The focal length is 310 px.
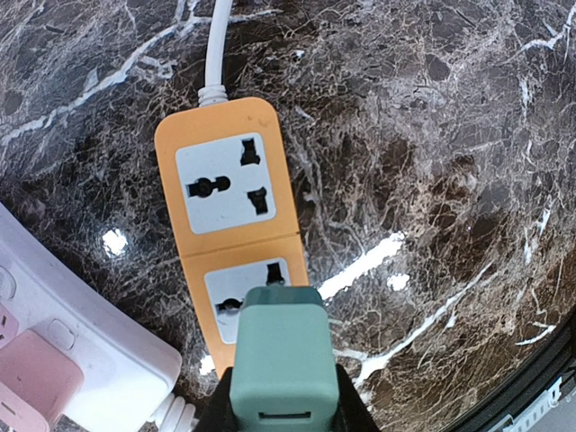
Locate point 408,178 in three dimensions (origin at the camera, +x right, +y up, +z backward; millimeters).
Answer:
(67, 20, -153)

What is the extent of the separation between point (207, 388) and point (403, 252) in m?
0.14

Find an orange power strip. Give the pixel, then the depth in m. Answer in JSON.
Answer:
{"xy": [232, 236], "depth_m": 0.117}

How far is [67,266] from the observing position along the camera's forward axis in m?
0.14

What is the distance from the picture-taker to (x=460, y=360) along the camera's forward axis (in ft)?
0.57

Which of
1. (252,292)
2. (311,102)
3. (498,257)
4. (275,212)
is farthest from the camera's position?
(498,257)

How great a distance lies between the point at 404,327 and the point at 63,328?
186 mm

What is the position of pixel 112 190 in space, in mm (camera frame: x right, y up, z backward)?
(-85, 14, -140)

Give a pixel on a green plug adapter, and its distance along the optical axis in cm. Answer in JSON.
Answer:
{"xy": [279, 360], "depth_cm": 7.0}

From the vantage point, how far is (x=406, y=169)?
0.15m

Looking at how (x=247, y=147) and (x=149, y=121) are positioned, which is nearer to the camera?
(x=247, y=147)

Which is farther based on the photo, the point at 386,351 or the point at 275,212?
the point at 386,351

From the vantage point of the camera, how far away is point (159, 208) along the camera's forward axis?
144mm

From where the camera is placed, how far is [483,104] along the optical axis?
15.1 cm

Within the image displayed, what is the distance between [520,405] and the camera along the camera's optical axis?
19.6cm

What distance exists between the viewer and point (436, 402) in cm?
18.0

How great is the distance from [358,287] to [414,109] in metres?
0.10

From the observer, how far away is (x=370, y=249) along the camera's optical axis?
0.16m

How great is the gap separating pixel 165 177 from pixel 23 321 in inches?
4.44
